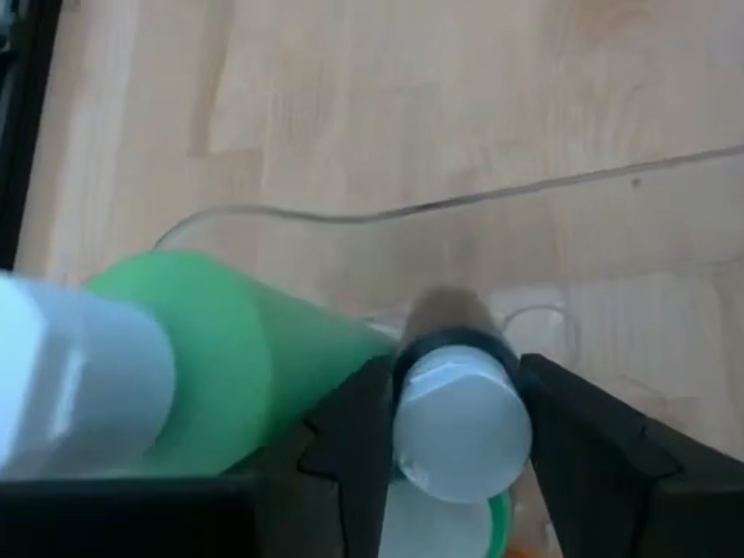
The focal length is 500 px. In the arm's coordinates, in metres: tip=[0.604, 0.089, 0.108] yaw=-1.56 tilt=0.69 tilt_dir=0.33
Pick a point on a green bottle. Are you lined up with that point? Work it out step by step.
Green bottle: at (202, 365)
Going straight down, the gripper lands at: (453, 371)
Gap right in the picture ≈ -0.027 m
Gap up in the picture ≈ -0.004 m
Picture right, in the arm's axes = (cos(yaw), sin(yaw)) = (cos(-1.56), sin(-1.56)) = (0.011, -1.000)
Picture up, in the arm's axes = (-sin(yaw), cos(yaw)) = (1.000, 0.011)
Move = gap right × picture right + gap up × picture up = -0.027 × (0.011, -1.000) + (-0.004) × (1.000, 0.011) = (-0.004, 0.027) m
New position = tip + move = (0.604, 0.089) + (-0.004, 0.027) = (0.600, 0.116) m
Length of the move = √((-0.004)² + 0.027²) = 0.027 m
Lined up (within 0.02 m)? 0.027 ≥ 0.02, so no
